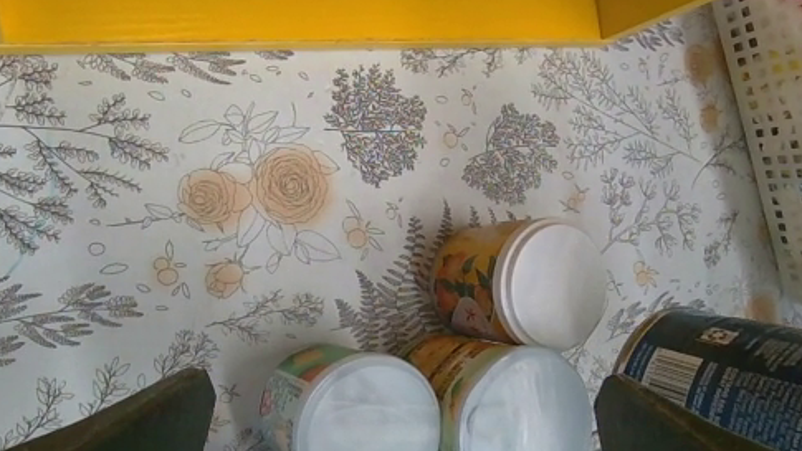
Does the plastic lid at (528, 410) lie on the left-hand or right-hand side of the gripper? right
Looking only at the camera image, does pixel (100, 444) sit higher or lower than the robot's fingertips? lower
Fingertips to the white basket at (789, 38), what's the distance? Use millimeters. 400 mm
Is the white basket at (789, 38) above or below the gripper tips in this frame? above
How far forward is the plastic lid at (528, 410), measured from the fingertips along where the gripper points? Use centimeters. 7 cm
